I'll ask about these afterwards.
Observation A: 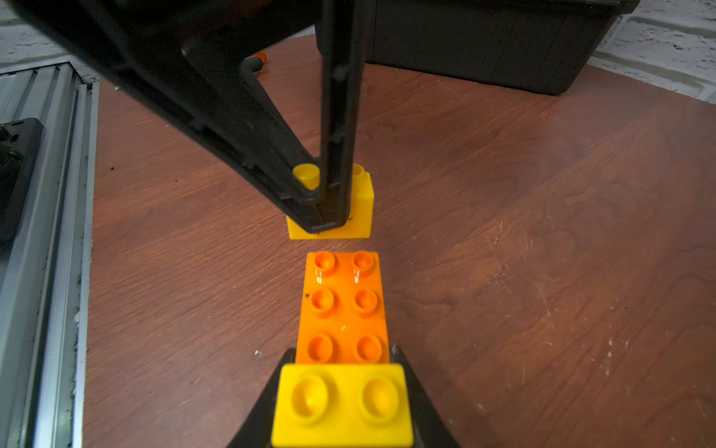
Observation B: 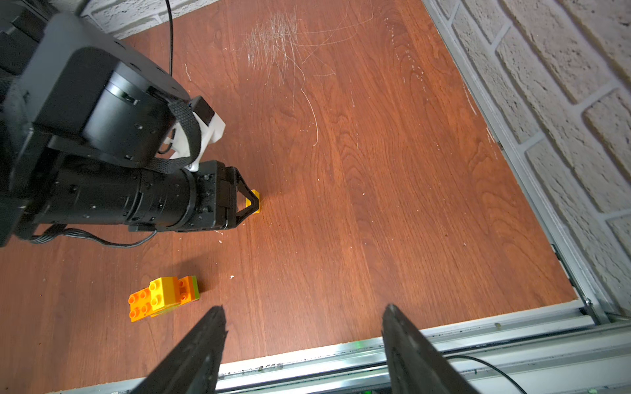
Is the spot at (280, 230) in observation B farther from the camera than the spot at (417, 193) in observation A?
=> Yes.
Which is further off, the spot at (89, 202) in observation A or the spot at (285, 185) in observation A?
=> The spot at (89, 202) in observation A.
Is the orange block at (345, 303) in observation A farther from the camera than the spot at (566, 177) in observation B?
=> No.
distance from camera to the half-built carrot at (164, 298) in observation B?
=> 10.8 inches.
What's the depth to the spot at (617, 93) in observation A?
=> 13.4 inches.
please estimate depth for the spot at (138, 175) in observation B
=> 7.0 inches.
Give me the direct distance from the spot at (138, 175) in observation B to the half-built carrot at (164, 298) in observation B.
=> 6.8 inches.
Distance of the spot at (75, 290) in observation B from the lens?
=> 14.6 inches.
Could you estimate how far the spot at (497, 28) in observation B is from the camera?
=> 11.9 inches.
